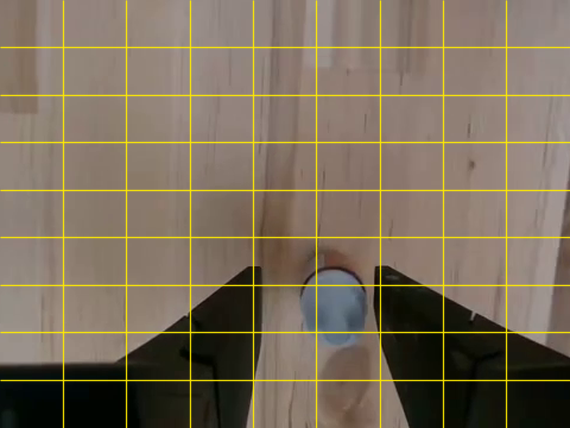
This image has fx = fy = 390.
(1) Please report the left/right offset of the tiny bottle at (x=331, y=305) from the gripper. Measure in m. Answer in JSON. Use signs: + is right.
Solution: {"right_m": 0.001}
